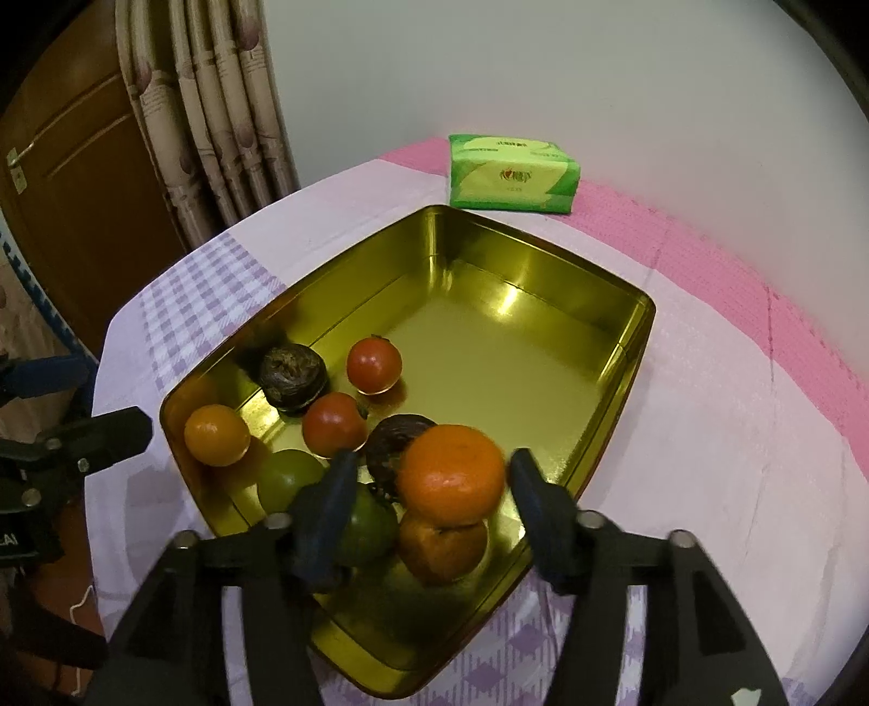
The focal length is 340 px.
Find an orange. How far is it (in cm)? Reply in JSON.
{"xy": [451, 479], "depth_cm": 10.4}
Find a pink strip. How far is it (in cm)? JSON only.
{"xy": [653, 239], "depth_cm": 28.9}
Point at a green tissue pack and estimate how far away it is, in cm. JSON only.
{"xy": [493, 172], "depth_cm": 28.1}
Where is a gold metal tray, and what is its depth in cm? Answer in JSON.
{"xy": [520, 341], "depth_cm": 20.8}
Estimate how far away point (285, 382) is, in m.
0.169
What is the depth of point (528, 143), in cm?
28.8
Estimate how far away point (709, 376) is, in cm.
18.6
